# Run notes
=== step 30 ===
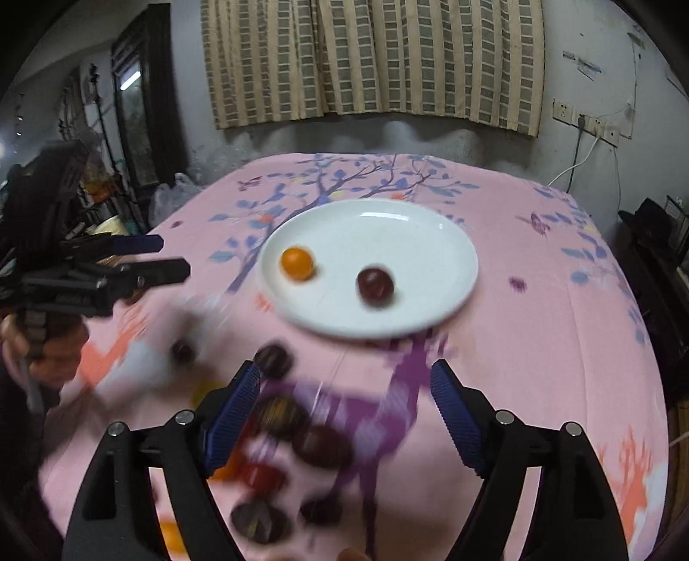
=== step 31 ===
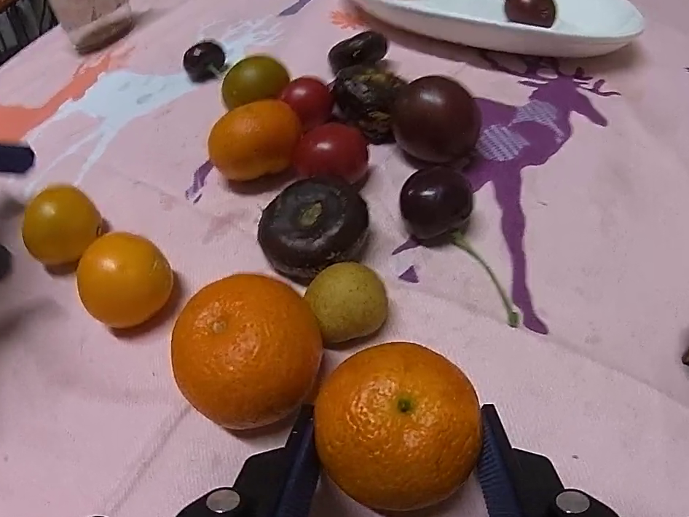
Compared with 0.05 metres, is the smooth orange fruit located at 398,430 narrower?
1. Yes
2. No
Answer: 1.
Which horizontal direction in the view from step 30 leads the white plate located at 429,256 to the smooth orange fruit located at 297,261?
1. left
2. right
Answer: 1.
